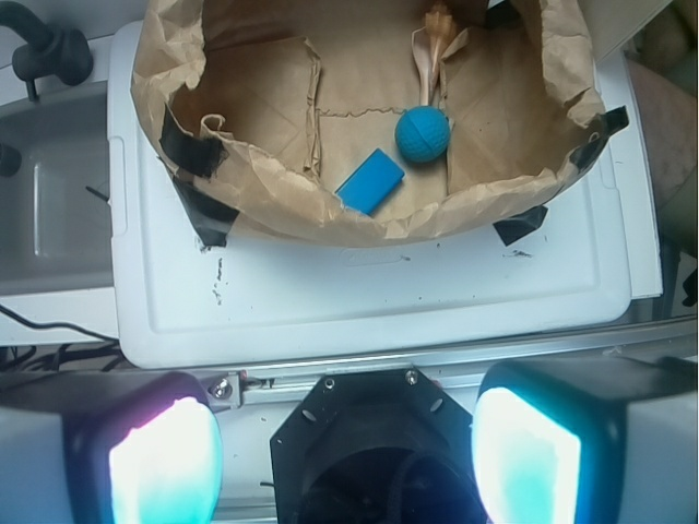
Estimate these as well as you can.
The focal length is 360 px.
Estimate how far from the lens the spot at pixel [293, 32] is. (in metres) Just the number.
0.287
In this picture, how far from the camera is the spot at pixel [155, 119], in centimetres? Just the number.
17.0
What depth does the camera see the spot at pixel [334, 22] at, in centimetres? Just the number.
28.6
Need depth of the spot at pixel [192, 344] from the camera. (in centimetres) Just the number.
28.2
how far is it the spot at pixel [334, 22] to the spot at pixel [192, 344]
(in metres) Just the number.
0.285
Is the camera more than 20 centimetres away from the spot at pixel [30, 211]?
yes
